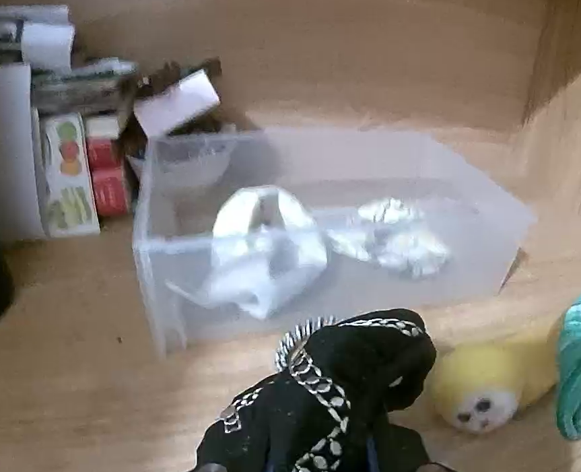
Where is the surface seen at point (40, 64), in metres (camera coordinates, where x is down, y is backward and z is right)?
(-0.132, -0.247, -0.184)

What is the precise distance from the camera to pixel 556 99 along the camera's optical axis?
45.0cm

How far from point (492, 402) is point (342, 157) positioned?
251 mm

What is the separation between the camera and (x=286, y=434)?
8.3cm

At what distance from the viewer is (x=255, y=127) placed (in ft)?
1.472

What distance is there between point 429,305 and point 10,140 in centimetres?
33.6

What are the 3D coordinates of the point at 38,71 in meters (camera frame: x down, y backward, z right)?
(-0.129, -0.250, -0.188)

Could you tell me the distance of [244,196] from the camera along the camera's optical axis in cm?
25.4

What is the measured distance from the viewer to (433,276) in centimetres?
25.9

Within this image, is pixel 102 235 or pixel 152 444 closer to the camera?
pixel 152 444

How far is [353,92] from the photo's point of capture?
45.5 centimetres

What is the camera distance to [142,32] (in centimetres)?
36.0

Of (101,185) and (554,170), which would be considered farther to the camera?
(554,170)

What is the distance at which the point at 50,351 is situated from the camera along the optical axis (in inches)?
8.72

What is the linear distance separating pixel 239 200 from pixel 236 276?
0.059 m

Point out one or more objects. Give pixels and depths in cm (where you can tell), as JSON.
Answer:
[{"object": "wooden worktop", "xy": [7, 416], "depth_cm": 17.7}, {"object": "clear plastic bin", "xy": [324, 234]}]

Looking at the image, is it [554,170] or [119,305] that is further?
[554,170]

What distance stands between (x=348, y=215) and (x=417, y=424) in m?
0.223
